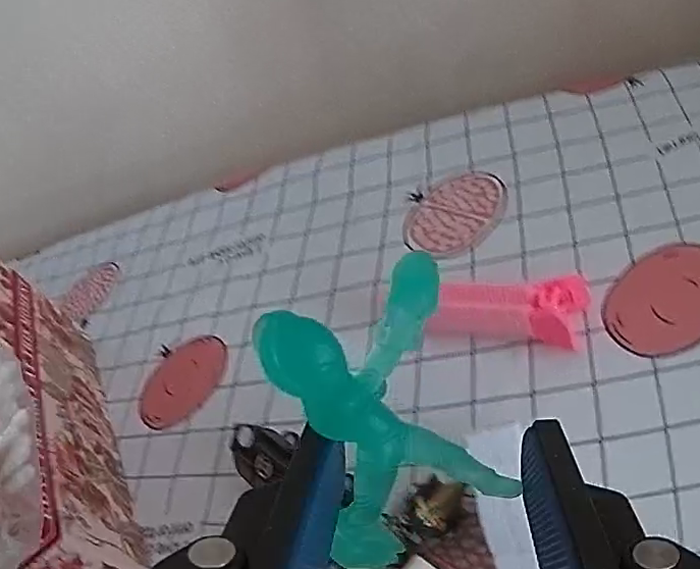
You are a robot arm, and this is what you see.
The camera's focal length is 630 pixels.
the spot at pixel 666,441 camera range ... 0.223 m
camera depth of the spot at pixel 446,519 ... 0.239 m
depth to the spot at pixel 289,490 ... 0.097 m
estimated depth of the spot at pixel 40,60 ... 0.460 m
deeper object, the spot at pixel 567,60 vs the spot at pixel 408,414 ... The spot at pixel 567,60
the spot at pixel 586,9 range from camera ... 0.409 m
